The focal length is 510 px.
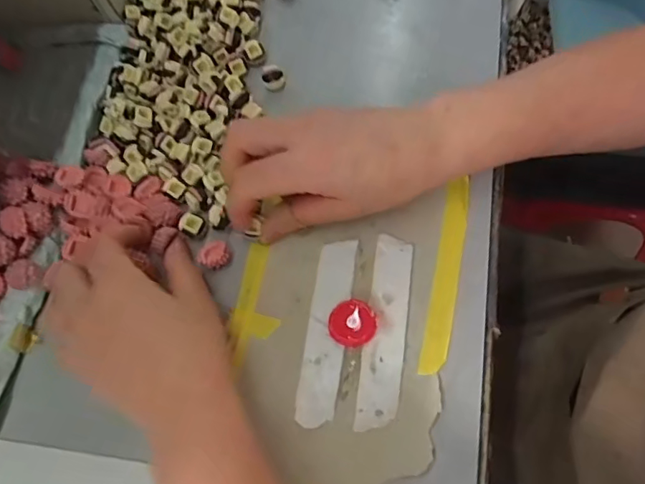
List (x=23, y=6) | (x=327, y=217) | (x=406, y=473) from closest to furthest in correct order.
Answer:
(x=406, y=473) → (x=327, y=217) → (x=23, y=6)

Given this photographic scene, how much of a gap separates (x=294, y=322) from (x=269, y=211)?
0.235 ft

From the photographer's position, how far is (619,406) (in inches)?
11.09

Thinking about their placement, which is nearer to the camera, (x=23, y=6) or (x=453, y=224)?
(x=453, y=224)

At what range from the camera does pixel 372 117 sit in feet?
0.967

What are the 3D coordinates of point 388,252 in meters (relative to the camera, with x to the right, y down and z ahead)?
(0.042, 0.007, 0.320)

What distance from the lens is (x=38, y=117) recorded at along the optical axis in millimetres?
408

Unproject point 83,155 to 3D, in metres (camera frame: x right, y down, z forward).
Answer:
(-0.171, -0.061, 0.386)

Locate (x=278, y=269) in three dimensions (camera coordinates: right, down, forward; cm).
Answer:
(-2.8, 1.8, 32.7)

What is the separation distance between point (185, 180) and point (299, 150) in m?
0.113

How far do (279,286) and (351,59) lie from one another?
0.205 meters

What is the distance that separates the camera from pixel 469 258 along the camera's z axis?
0.308 meters

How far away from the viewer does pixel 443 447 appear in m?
0.264

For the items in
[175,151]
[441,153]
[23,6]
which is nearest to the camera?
[441,153]

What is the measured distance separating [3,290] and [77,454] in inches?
4.60

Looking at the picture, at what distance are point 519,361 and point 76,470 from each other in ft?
1.121

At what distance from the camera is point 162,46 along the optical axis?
0.401 m

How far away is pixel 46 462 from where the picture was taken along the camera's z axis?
305 millimetres

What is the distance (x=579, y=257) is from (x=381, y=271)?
0.295m

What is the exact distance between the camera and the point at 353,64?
0.418 meters

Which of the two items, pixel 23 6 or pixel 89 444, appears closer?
pixel 89 444

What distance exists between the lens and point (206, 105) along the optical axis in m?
0.391

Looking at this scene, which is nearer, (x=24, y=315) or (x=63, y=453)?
(x=63, y=453)
